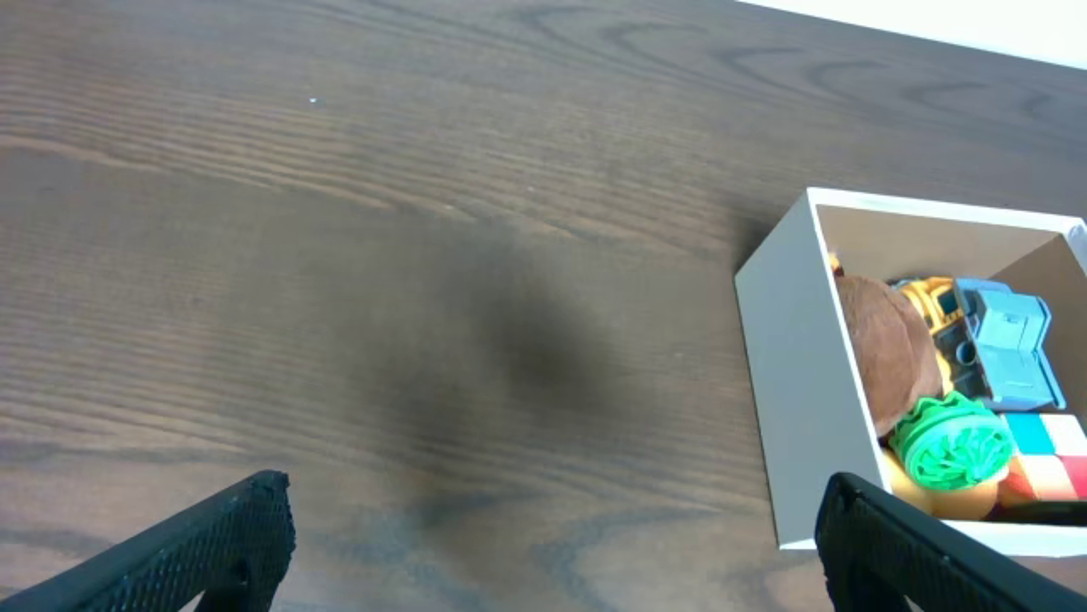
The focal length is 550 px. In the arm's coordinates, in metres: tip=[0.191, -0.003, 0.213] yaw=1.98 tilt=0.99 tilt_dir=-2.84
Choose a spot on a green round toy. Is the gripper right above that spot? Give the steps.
Green round toy: pixel (953, 436)
Going straight down, the gripper lands at: (479, 582)
Gap right in the picture ≈ 0.230 m
Gap up in the picture ≈ 0.064 m
Picture right, in the arm's axes = (cos(yaw), sin(yaw)) = (cos(1.98), sin(1.98)) = (-0.398, 0.917)
Picture up, in the arm's axes = (-sin(yaw), cos(yaw)) = (-0.917, -0.398)
Move = gap right × picture right + gap up × picture up = 0.230 × (-0.398, 0.917) + 0.064 × (-0.917, -0.398) = (-0.150, 0.185) m
New position = tip + move = (0.191, -0.003) + (-0.150, 0.185) = (0.041, 0.182) m
Distance to move = √((-0.150)² + 0.185²) = 0.238 m
Lined up (within 0.02 m)? 0.238 ≥ 0.02, so no
